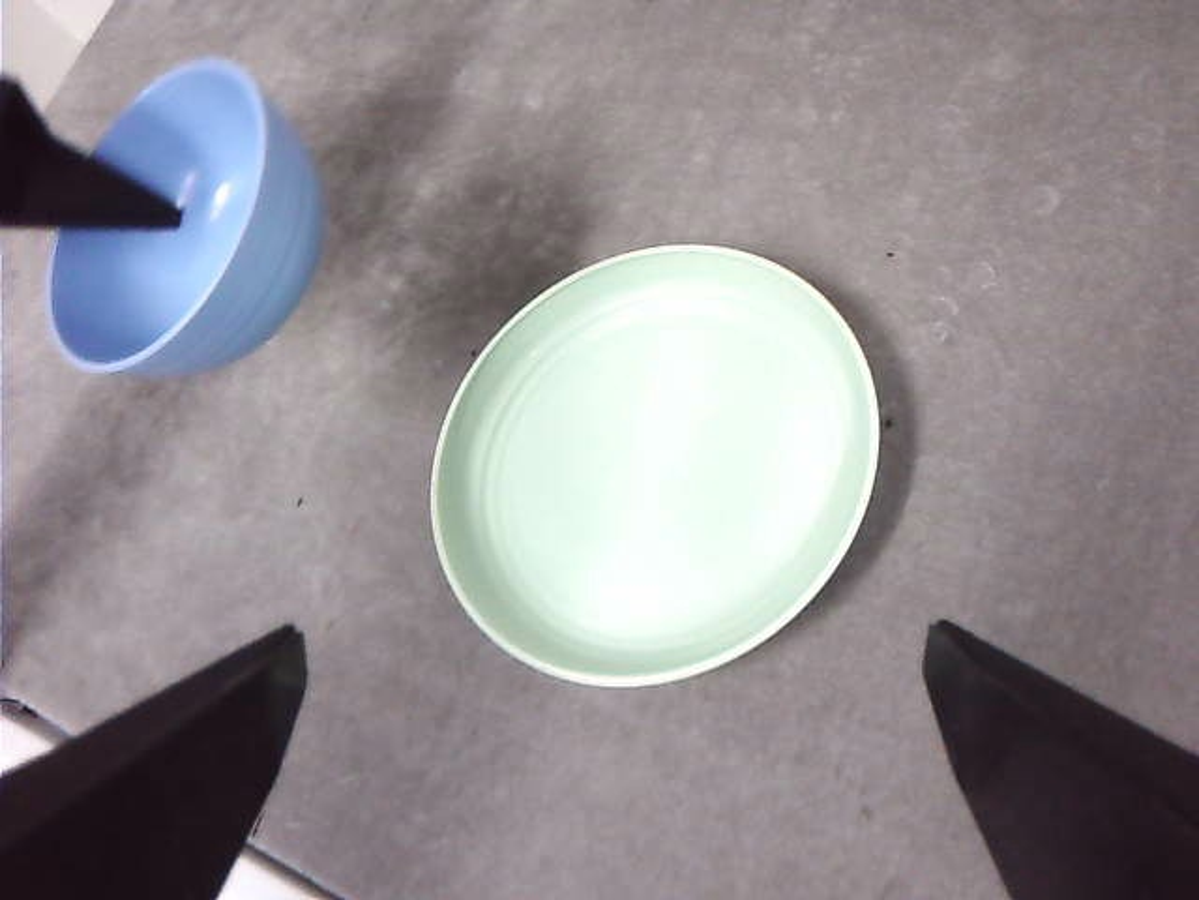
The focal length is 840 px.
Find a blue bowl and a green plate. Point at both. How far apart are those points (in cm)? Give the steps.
Blue bowl: pixel (147, 300), depth ≈ 37.6 cm
Green plate: pixel (656, 460), depth ≈ 37.3 cm
Gap across the image ≈ 23.6 cm
Depth gap = 37.6 - 37.3 = 0.3 cm
Straight-line distance = √(gap across the image² + depth gap²) = √(23.6² + 0.3²) = 23.6 cm
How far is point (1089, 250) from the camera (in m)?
0.340
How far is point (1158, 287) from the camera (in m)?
0.324
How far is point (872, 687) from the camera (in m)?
0.309
